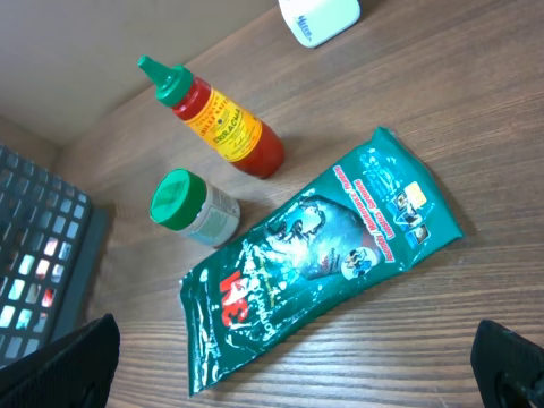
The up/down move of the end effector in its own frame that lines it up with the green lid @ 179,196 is 81 millimeters down.
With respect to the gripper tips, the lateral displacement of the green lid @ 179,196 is 122 millimeters to the left.
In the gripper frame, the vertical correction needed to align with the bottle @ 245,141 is 31 millimeters down.
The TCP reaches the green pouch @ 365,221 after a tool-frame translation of 60 millimeters to the right, 77 millimeters down and 214 millimeters forward.
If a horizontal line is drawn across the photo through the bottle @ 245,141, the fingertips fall below it.
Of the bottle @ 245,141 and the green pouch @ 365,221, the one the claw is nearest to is the green pouch.
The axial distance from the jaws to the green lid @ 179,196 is 276 millimeters.
